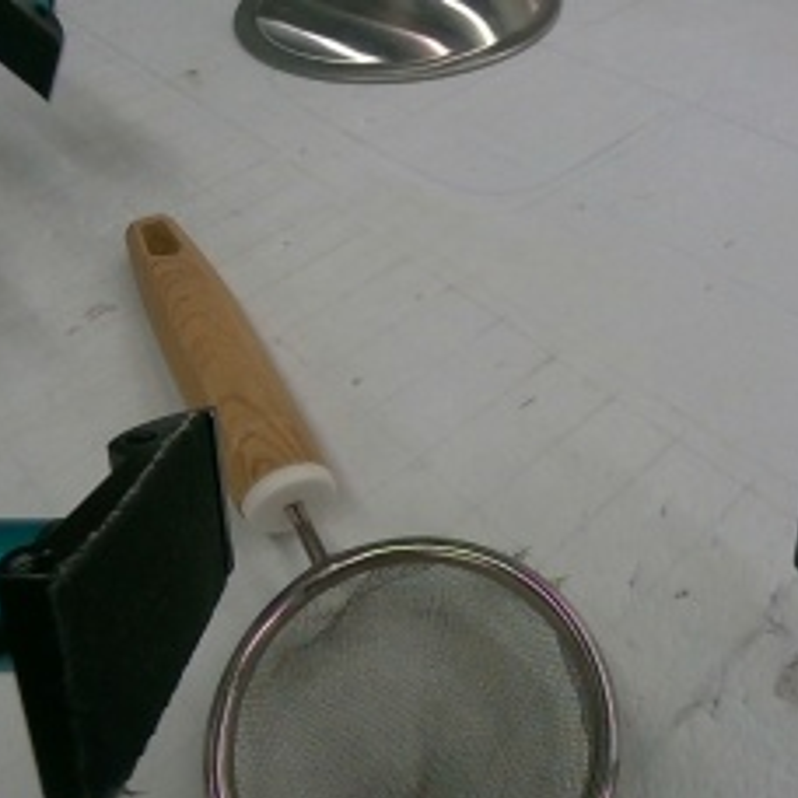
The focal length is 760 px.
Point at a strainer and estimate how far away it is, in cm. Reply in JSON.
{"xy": [414, 705], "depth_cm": 14.4}
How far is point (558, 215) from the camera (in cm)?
23.9
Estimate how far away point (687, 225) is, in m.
0.232
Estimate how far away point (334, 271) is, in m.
0.228
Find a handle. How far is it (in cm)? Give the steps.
Position in the image: (218, 362)
Endpoints: (179, 391), (263, 349)
Size in the image = √((263 - 179)² + (391 - 349)²) = 94 px
True size ≈ 2.2 cm
Distance = focal length · true size / size in the image = 760 · 2.2 / 94 = 17.8 cm
